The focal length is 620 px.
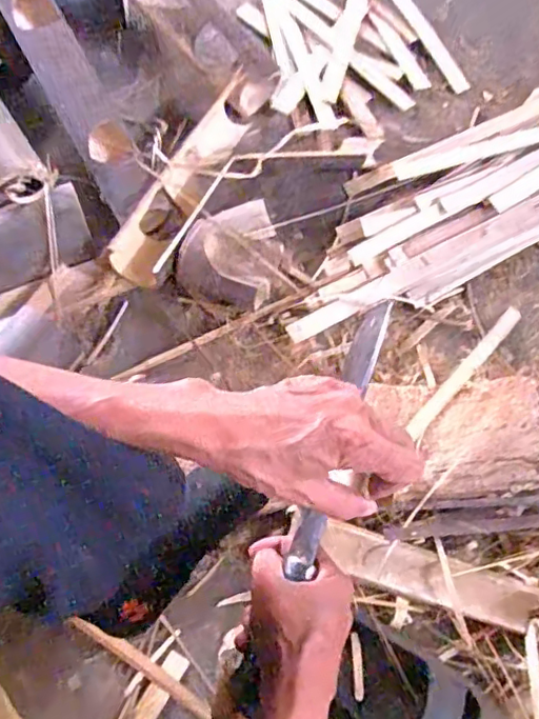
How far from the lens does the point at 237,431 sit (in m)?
0.34

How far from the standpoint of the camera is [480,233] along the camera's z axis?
2.362 feet

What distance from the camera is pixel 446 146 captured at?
2.557 feet

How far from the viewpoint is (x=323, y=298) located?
2.276 ft

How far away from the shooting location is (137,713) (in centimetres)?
55.3

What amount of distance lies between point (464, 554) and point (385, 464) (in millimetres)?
284

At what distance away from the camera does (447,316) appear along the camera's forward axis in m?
0.70

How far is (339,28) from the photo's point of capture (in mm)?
868

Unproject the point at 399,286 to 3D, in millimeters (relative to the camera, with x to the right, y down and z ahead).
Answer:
(147, -80, 697)

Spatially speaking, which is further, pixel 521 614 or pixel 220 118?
pixel 220 118

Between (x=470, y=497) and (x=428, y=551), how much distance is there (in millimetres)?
66

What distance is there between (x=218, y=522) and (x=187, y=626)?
0.12 m

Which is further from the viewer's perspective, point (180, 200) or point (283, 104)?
point (283, 104)

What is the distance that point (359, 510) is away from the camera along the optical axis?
381 mm

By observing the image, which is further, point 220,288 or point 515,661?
point 220,288

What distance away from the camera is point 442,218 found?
71.6 cm

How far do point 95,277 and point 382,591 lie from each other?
0.47m

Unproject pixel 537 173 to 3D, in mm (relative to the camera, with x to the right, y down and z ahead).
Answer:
(318, -219, 736)

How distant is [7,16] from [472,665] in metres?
0.89

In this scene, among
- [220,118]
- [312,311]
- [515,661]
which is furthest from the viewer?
[220,118]

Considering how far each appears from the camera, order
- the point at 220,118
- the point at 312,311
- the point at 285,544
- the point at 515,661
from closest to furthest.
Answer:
the point at 285,544 < the point at 515,661 < the point at 312,311 < the point at 220,118

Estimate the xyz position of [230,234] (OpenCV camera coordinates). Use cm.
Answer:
(-4.4, -13.9, 70.3)

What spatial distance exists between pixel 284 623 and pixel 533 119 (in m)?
0.69
